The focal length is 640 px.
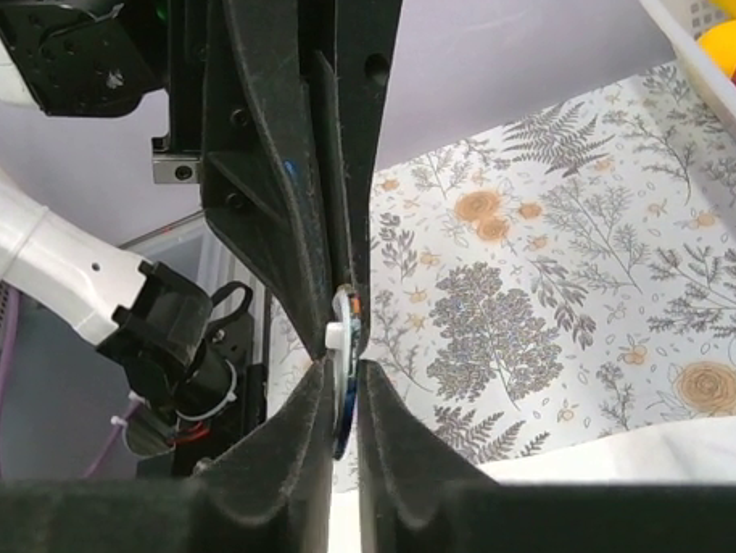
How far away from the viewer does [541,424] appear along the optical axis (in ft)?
1.47

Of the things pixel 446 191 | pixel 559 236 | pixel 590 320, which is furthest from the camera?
pixel 446 191

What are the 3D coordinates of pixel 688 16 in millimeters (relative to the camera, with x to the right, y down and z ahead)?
(303, -245, 608)

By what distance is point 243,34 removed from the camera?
0.550ft

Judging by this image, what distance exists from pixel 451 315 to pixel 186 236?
16.14 inches

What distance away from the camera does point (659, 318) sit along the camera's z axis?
0.47 meters

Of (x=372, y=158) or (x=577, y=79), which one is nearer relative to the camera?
(x=372, y=158)

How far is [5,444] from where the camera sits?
65.7 cm

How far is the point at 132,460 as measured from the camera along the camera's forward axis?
0.58 meters

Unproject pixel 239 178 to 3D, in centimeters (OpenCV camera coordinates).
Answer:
(-4.0, -3.0, 19.7)

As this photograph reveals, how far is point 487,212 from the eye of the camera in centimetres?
62.1

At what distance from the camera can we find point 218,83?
0.19 metres

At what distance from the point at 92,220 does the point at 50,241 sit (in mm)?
404

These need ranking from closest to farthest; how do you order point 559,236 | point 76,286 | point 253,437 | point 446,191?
point 253,437 → point 76,286 → point 559,236 → point 446,191

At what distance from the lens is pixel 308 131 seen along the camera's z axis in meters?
0.17

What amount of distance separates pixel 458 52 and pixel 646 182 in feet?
0.87

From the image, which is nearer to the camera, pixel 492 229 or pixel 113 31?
pixel 113 31

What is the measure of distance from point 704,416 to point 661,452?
39 mm

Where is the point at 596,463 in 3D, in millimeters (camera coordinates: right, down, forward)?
(149, 122, 412)

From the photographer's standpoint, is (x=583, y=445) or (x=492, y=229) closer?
(x=583, y=445)

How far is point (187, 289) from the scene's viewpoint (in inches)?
20.16

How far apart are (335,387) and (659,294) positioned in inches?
16.03

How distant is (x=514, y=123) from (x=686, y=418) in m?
0.39
